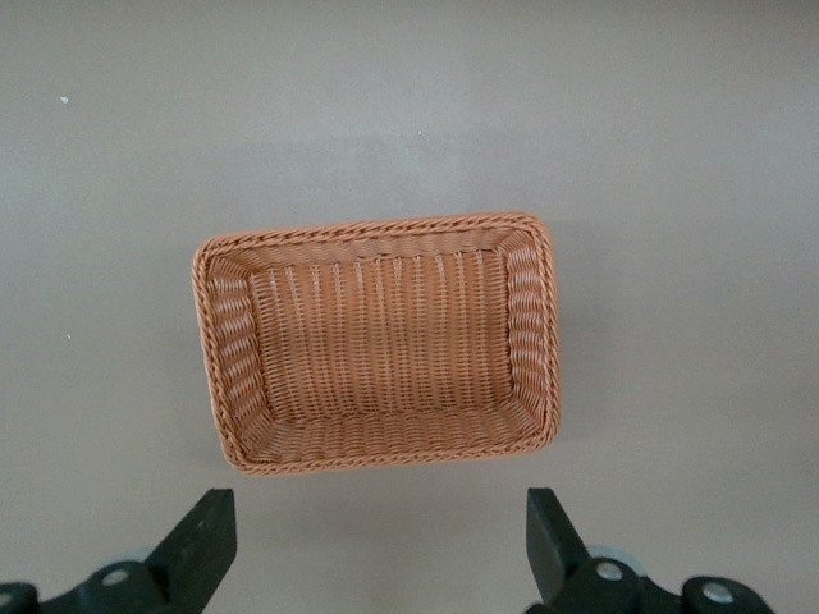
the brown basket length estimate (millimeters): 338
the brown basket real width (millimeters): 238
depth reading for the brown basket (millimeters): 537
